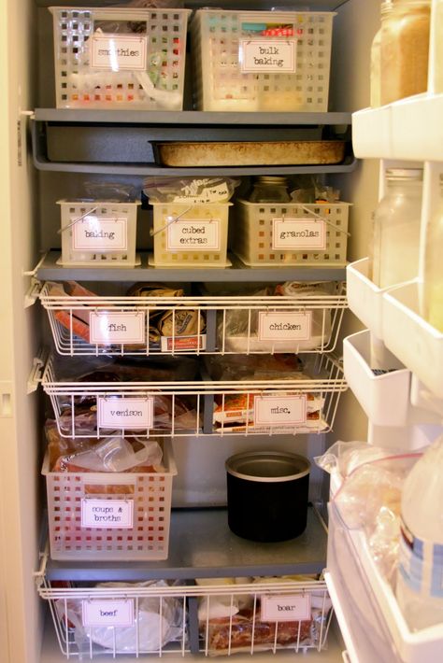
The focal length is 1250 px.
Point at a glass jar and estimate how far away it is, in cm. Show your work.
Position in the image: (397, 228)
Opposite edges: (389, 287), (406, 168)
Size in pixels = √((406 − 389)² + (287 − 168)²) = 120 px
Real size ≈ 16.4 cm
Depth = focal length × real size ÷ size in pixels = 1250 × 16.4 ÷ 120 = 170.8 cm
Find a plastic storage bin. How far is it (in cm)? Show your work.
Position in the image: (262, 60)
Opposite edges: (194, 58), (329, 62)
Size in pixels = √((329 − 194)² + (62 − 58)²) = 135 px
Real size ≈ 25.3 cm
Depth = focal length × real size ÷ size in pixels = 1250 × 25.3 ÷ 135 = 234.3 cm
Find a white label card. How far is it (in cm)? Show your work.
Position in the image: (125, 413)
Opposite edges: (97, 412), (153, 412)
Size in pixels = 153 − 97 = 56 px
Real size ≈ 10.9 cm
Depth = focal length × real size ÷ size in pixels = 1250 × 10.9 ÷ 56 = 243.3 cm
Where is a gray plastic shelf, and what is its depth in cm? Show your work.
Position in the image: (190, 274)
Opposite edges: (35, 274), (344, 274)
Size in pixels = 344 − 35 = 309 px
Real size ≈ 58.5 cm
Depth = focal length × real size ÷ size in pixels = 1250 × 58.5 ÷ 309 = 236.7 cm
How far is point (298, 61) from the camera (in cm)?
237.5
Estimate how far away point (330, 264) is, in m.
2.432
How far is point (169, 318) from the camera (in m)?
2.432
